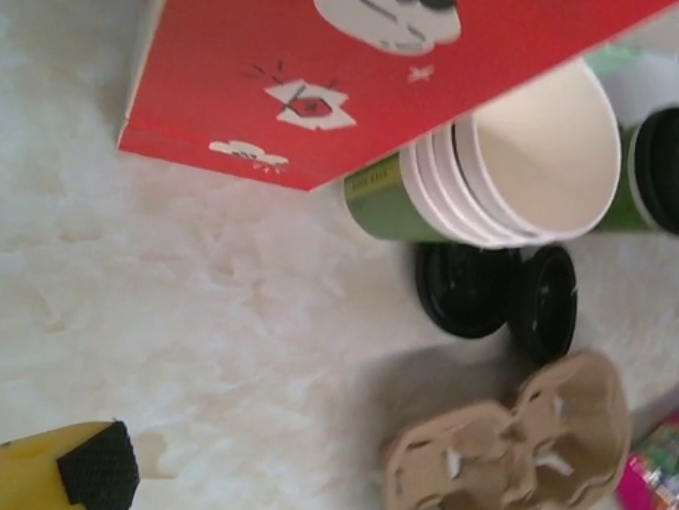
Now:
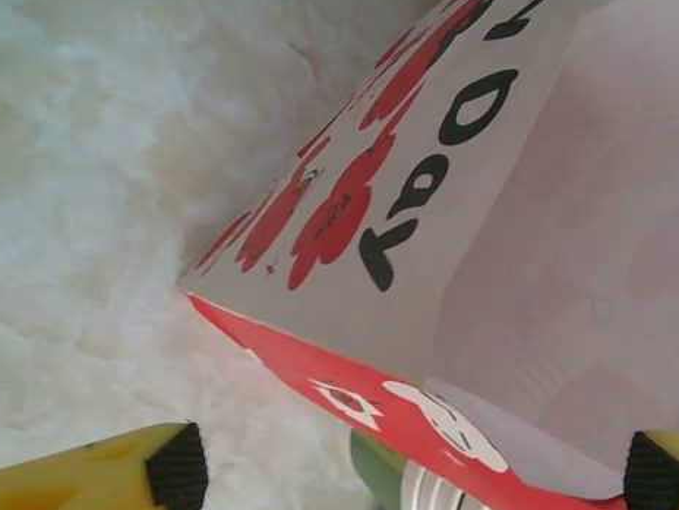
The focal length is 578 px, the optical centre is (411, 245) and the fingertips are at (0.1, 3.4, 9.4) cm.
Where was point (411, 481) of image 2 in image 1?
[411, 174]
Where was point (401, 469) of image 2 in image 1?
[399, 175]
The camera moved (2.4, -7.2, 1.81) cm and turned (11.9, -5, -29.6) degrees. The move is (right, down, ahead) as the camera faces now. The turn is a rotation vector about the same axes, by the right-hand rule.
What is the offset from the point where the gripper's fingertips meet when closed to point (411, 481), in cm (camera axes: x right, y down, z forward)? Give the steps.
Same point in image 1: (411, 174)
Lens distortion: small
With the camera's turn undone = (411, 174) rotated by (-11.9, 5, 29.6) degrees = (464, 311)
Shift in y = 311 − 481 = -170 px
Pixels from centre = 311 − 245 = 66 px
Depth = (focal length × move down − pixels from centre × move ahead) / shift = (578 × (-7.2) − 66 × 1.81) / (-170) = (-4161.6 − 119.46) / (-170) = -4281.06 / (-170) = 25.2 cm
Right of the camera = (x − centre x) × depth / focal length = (411 − 411) × 25.2 / 578 = 0.0 cm
Down from the camera = (y − centre y) × depth / focal length = (481 − 245) × 25.2 / 578 = 10.3 cm
Offset = (right, down, depth) − fingertips = (0.0, 10.3, 25.2) − (0.1, 3.4, 9.4) = (-0.1, 6.9, 15.8) cm
Between the fingers? no
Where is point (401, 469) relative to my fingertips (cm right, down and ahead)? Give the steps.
Same point in image 1: (399, 175)
Lens distortion: small
With the camera's turn undone = (399, 175) rotated by (-11.9, 5, 29.6) degrees = (453, 306)
Shift in y = 306 − 469 = -163 px
Pixels from centre = 306 − 245 = 61 px
Depth = (focal length × move down − pixels from centre × move ahead) / shift = (578 × (-7.2) − 61 × 1.81) / (-163) = (-4161.6 − 110.41) / (-163) = -4272.01 / (-163) = 26.2 cm
Right of the camera = (x − centre x) × depth / focal length = (401 − 411) × 26.2 / 578 = -0.5 cm
Down from the camera = (y − centre y) × depth / focal length = (469 − 245) × 26.2 / 578 = 10.2 cm
Offset = (right, down, depth) − fingertips = (-0.5, 10.2, 26.2) − (0.1, 3.4, 9.4) = (-0.6, 6.8, 16.8) cm
Between the fingers? no
